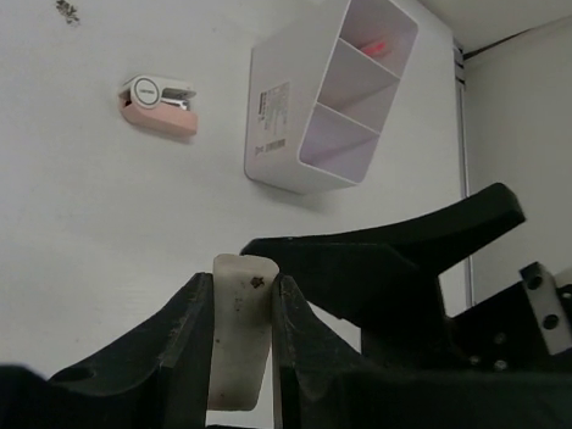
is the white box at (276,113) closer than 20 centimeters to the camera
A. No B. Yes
A
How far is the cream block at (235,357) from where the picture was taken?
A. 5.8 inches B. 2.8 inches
A
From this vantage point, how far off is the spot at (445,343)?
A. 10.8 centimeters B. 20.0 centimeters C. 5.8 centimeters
B
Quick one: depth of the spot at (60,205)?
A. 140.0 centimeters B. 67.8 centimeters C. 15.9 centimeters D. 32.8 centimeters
D
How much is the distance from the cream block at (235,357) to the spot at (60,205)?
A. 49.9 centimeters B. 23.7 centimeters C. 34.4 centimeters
B
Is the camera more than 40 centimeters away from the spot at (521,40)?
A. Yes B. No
A
